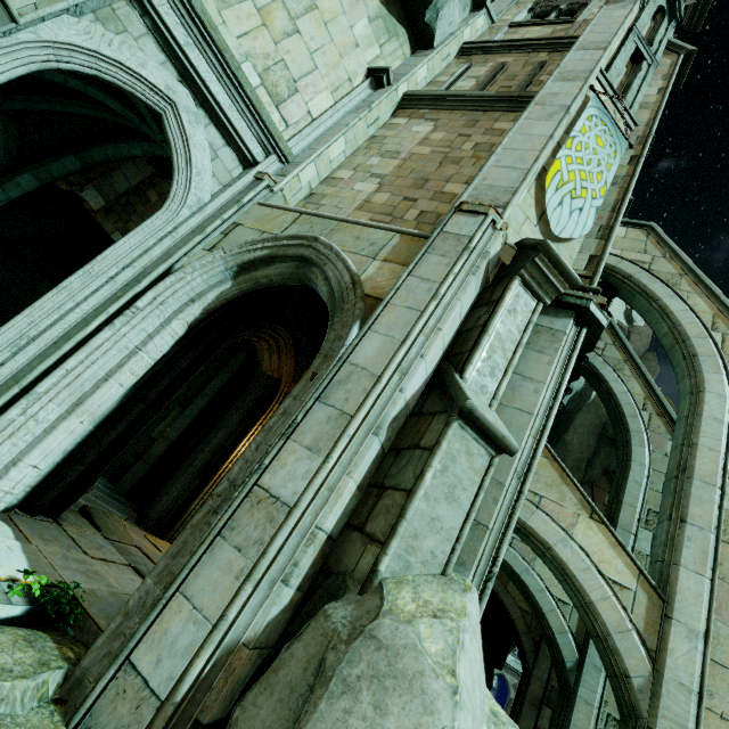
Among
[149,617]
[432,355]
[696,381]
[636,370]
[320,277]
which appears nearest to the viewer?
[149,617]

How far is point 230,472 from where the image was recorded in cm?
347

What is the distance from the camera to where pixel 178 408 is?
10977mm

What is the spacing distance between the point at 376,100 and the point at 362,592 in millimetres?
9538

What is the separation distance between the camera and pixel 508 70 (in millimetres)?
9430

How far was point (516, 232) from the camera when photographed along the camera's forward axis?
5.44m

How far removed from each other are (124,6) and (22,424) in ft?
20.5

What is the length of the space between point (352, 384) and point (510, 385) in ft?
7.45

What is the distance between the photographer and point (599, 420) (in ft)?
57.7

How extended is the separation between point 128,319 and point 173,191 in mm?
2603

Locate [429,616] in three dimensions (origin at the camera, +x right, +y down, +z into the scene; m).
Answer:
(0.46, 1.76, 2.54)

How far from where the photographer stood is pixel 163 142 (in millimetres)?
10008

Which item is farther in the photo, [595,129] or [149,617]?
[595,129]

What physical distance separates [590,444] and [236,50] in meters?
19.3

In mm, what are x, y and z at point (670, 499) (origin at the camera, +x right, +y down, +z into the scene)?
(6280, 2772, 7484)

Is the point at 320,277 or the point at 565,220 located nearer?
the point at 320,277

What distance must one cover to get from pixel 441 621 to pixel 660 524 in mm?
7560

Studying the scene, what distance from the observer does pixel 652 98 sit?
8.68 meters

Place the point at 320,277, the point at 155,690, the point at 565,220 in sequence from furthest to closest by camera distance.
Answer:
the point at 565,220 > the point at 320,277 > the point at 155,690

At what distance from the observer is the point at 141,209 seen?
45.4 feet

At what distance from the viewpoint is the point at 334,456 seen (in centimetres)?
325

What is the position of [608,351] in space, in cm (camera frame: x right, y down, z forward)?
(960, -51, 1432)

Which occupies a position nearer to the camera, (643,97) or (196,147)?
(196,147)
